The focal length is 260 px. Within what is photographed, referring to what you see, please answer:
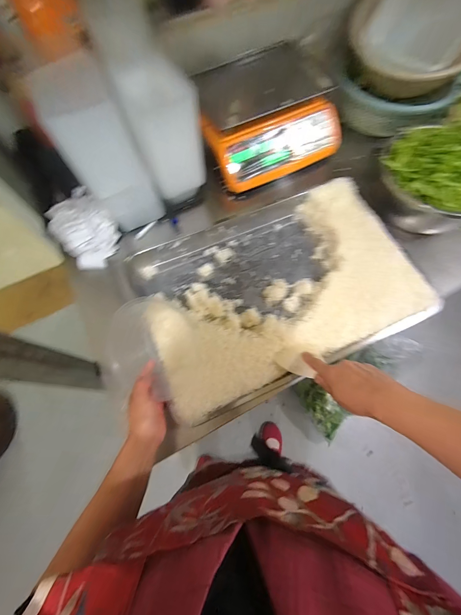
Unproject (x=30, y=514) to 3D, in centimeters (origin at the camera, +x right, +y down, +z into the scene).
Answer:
(-102.6, 106.3, 131.4)

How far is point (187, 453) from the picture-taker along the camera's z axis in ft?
3.959

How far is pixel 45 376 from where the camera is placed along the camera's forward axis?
0.419 metres

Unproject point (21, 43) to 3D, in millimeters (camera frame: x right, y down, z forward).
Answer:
(-434, -549, 532)

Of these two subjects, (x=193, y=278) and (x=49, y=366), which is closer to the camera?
(x=49, y=366)

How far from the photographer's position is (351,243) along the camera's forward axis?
58.5 centimetres

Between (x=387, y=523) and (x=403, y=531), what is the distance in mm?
56

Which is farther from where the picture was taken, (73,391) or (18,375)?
(73,391)

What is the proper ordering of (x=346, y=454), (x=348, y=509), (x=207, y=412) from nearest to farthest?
(x=348, y=509) < (x=207, y=412) < (x=346, y=454)

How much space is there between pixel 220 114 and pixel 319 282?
640mm

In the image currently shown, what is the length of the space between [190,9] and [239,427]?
4.816ft

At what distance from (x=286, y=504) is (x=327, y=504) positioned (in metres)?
0.039

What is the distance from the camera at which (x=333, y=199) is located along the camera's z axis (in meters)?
0.633

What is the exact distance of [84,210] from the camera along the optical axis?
0.585 metres

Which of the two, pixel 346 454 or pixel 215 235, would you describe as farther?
pixel 346 454

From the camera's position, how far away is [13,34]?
1.702 feet

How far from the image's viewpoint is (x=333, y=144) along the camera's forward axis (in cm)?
71.6

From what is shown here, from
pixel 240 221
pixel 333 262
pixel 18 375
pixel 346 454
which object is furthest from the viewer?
pixel 346 454

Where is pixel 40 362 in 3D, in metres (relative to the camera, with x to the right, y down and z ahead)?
(-0.286, 0.083, 0.387)

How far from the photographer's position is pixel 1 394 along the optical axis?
3.937 feet

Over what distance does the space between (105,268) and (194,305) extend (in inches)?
10.17

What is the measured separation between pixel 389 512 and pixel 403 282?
1135 millimetres

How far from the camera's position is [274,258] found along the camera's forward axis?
63.3 centimetres
